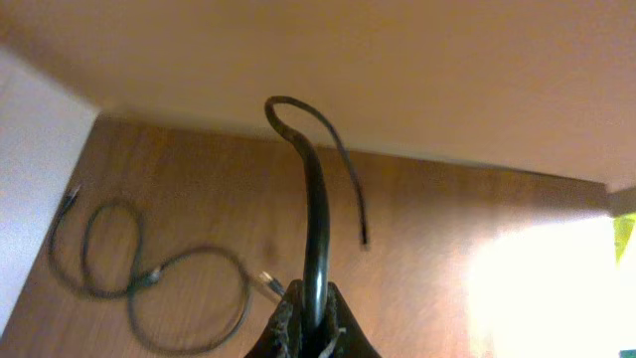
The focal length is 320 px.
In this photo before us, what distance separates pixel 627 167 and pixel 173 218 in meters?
0.606

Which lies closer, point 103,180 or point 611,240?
point 611,240

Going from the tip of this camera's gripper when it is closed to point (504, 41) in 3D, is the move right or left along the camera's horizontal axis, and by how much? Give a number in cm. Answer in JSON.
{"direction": "right", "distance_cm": 14.8}

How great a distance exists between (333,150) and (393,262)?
183 mm

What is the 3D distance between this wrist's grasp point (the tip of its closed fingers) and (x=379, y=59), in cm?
26.0

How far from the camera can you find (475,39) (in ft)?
0.835

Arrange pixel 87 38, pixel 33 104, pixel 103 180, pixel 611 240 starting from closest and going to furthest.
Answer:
pixel 87 38, pixel 611 240, pixel 33 104, pixel 103 180

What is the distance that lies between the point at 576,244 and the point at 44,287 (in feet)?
2.473

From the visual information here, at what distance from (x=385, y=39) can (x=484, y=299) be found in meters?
0.339

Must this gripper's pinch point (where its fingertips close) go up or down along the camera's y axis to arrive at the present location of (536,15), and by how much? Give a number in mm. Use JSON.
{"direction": "up", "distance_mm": 147}

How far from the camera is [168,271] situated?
46.5 centimetres

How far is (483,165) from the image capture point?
1.496ft

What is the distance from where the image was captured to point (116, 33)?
1.156 feet

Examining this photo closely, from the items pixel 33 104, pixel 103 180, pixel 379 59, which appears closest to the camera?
pixel 379 59

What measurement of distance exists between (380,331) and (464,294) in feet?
0.386

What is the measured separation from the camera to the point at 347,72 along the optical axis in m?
0.331

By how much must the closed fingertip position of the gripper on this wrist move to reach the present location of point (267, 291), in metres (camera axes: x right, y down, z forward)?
(-0.064, 0.121, 0.345)

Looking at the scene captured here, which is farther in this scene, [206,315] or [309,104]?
[206,315]

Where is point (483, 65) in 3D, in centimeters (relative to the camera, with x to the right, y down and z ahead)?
(14.6, -9.8, 27.8)

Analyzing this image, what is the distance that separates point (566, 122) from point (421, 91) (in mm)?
152

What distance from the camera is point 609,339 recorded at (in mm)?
376

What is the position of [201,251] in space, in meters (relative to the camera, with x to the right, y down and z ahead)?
(-0.166, 0.107, 0.469)

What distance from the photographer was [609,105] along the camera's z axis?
292mm

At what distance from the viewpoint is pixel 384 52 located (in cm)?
29.1

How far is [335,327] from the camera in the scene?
65 mm

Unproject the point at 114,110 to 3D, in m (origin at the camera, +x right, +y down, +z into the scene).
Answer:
(-0.352, -0.118, 0.562)

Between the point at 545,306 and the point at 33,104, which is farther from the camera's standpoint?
the point at 33,104
